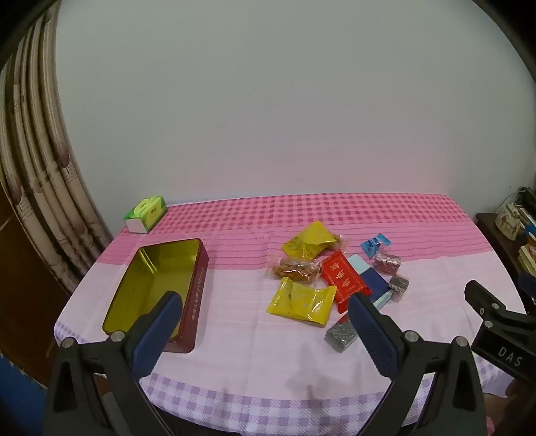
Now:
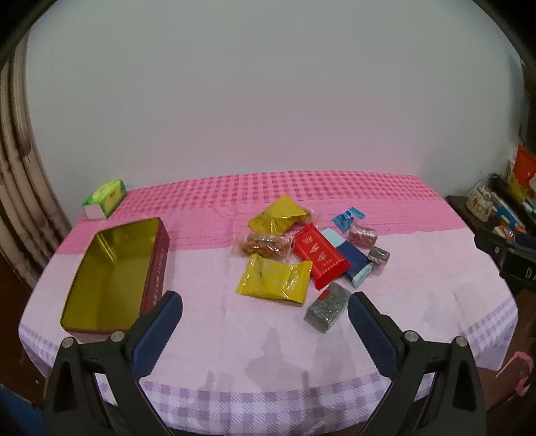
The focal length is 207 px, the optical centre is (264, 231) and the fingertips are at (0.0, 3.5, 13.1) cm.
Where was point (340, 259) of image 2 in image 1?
[362, 285]
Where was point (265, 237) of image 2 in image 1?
[296, 262]
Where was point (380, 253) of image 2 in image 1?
[400, 281]
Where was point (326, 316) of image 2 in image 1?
[343, 338]
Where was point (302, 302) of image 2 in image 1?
[324, 324]
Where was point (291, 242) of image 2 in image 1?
[319, 268]
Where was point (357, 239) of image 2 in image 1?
[381, 265]
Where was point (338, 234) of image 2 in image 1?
[363, 261]
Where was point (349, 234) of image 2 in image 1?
[374, 261]
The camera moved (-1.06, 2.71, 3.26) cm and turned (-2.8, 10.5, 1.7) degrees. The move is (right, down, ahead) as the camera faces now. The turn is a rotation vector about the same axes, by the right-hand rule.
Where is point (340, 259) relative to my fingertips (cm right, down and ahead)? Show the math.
Match in image 1: (362, 285)
Lens distortion: too large to triangulate
Depth by eye ≈ 29.3 cm
Right of the camera ≈ 11.4 cm
Down from the camera ≈ 4.1 cm
From the fingertips = (right, down, depth) - fingertips = (11.4, 4.1, 29.3) - (0.0, 3.5, 13.1) = (11.4, 0.6, 16.2) cm
Would closing now pinch that exact spot? no
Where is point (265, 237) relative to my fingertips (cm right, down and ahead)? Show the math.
Match in image 1: (296, 262)
Lens distortion: small
Corrected for the turn = (296, 262) rotated by (2.8, -10.5, -1.7) degrees = (258, 251)
Shift in y = 251 - 237 = 14 px
Pixels from centre = 251 - 231 = 20 px
Depth = (focal length * move down - pixels from centre * move ahead) / shift = (207 * 2.71 - 20 * 3.26) / 14 = (560.97 - 65.2) / 14 = 495.77 / 14 = 35.4 cm
Right of the camera = (x - centre x) * depth / focal length = (265 - 264) * 35.4 / 207 = 0.2 cm
Down from the camera = (y - centre y) * depth / focal length = (237 - 231) * 35.4 / 207 = 1.0 cm
From the fingertips = (right, down, depth) - fingertips = (0.2, 1.0, 35.4) - (0.0, 3.5, 13.1) = (0.2, -2.5, 22.3) cm
Would closing now pinch that exact spot? no
